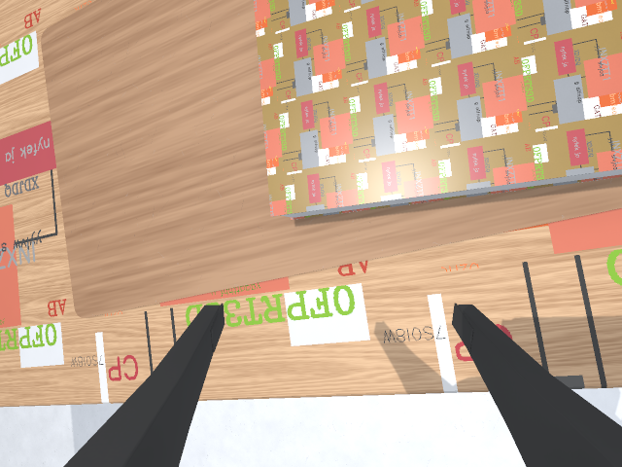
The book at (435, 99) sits 6.6 inches from the gripper's fingertips.
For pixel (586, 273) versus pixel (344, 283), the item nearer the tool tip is pixel (344, 283).
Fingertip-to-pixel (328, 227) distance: 6.7 inches.
